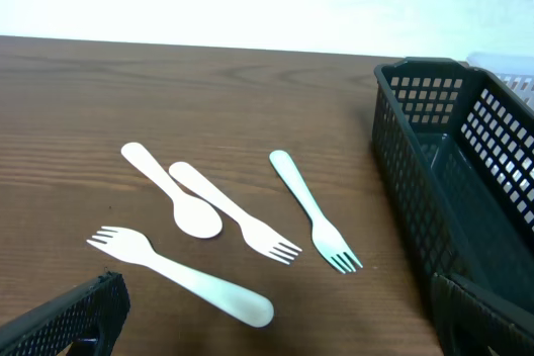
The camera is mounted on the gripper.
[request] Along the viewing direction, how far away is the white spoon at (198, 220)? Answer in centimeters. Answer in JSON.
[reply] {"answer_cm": 28.4}
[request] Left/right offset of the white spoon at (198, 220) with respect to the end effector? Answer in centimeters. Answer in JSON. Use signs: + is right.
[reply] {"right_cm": -6.6}
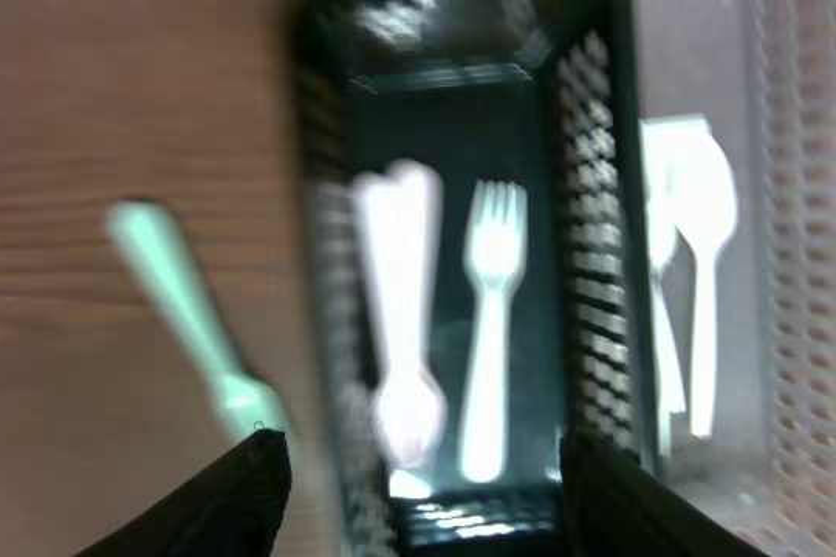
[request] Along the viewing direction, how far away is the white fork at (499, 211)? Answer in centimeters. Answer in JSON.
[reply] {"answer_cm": 26.2}
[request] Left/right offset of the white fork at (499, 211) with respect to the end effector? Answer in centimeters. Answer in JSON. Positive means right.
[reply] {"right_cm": 4.3}
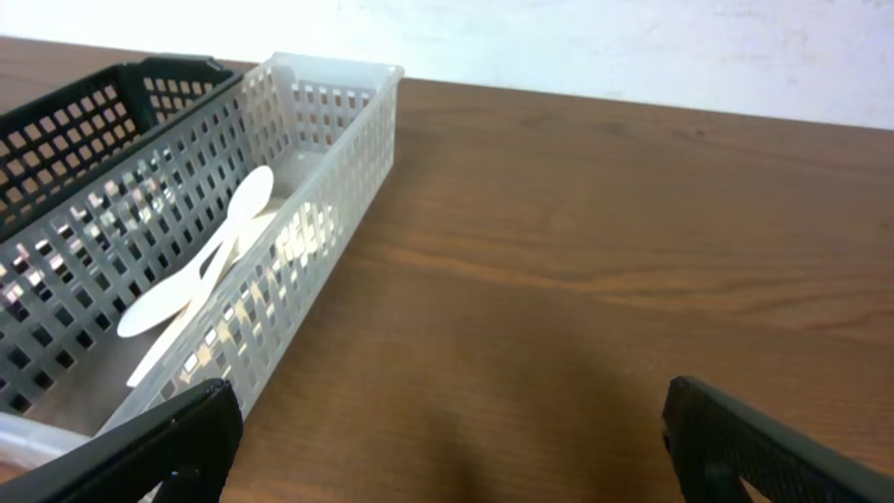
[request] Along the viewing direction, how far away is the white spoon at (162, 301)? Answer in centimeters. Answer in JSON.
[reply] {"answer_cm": 28.3}
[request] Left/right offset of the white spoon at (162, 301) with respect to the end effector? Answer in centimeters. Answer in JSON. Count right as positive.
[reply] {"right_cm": -17.7}
